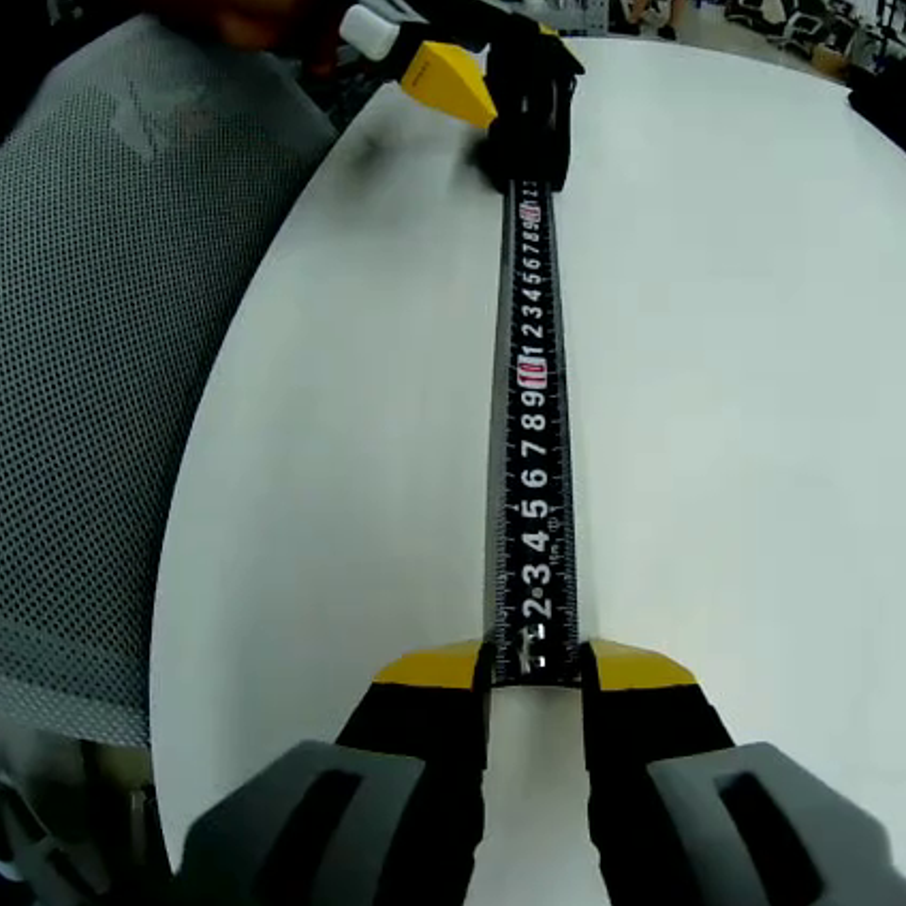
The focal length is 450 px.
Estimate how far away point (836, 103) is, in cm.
34.9
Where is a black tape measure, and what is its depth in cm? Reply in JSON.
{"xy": [535, 633], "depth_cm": 11.4}
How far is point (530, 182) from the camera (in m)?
0.216
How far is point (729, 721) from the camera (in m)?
0.110
